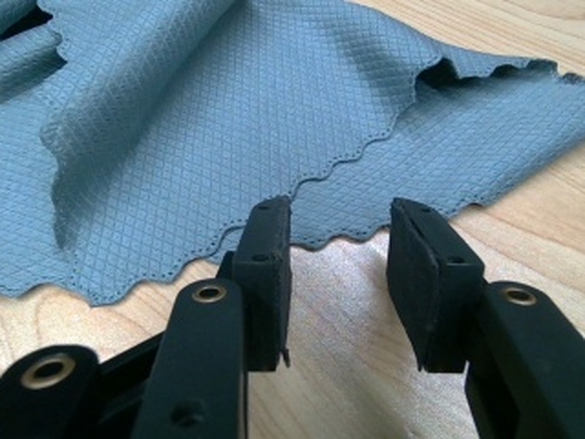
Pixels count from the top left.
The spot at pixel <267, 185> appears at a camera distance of 5 inches.
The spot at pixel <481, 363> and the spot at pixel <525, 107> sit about 4 inches from each other.
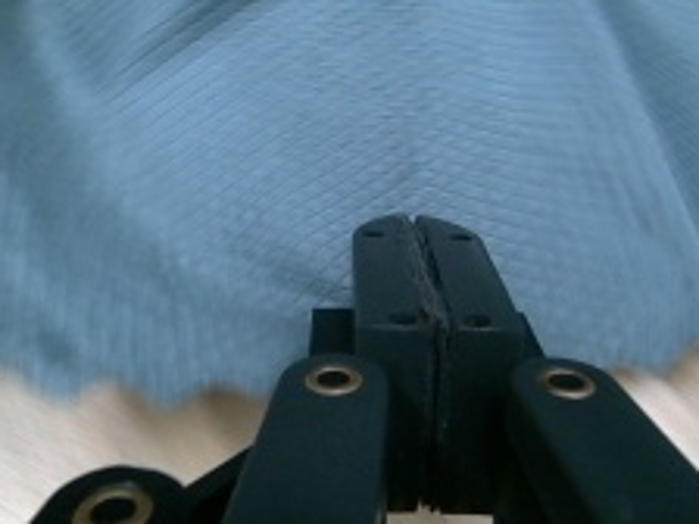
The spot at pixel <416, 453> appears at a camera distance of 3 inches.
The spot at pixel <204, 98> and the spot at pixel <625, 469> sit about 4 inches from each other.
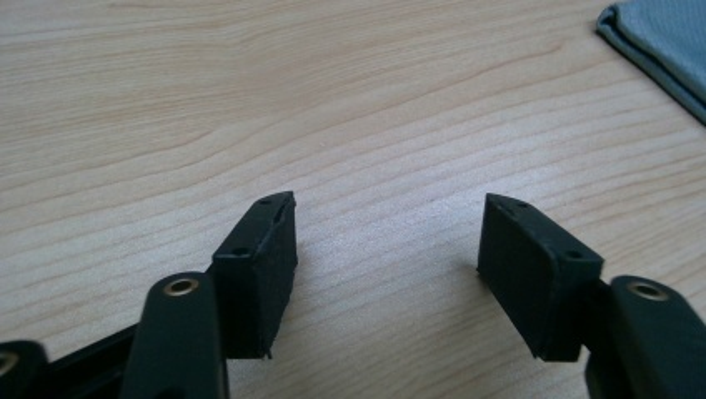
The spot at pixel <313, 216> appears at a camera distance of 5 inches.
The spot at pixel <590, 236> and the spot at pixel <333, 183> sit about 3 inches from each other.
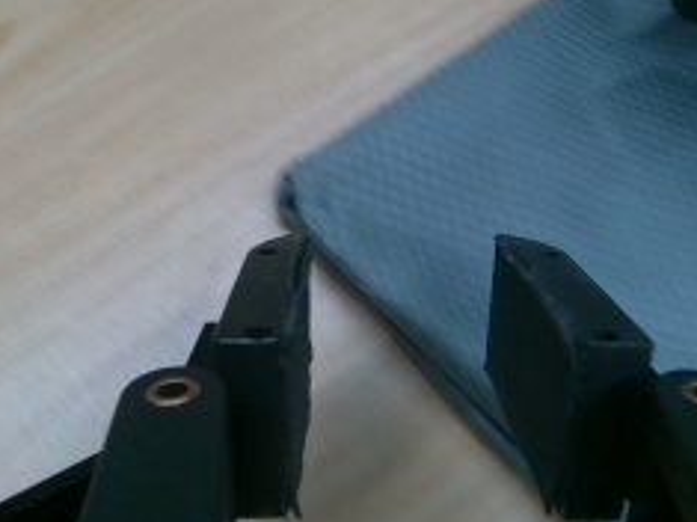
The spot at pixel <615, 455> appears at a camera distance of 3 inches.
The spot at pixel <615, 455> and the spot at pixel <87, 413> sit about 4 inches from each other.
